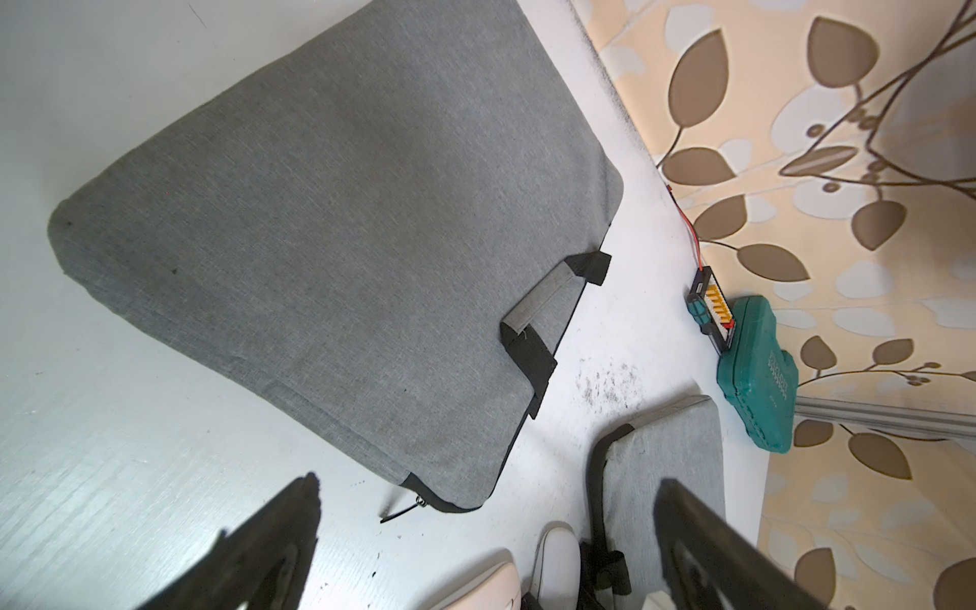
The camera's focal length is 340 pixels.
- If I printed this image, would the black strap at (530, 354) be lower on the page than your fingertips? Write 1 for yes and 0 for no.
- 0
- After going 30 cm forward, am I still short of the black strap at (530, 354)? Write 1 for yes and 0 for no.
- 0
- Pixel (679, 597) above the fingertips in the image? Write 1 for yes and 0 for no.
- 0
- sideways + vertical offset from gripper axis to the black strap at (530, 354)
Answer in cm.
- 3.8 cm to the right, then 8.3 cm down
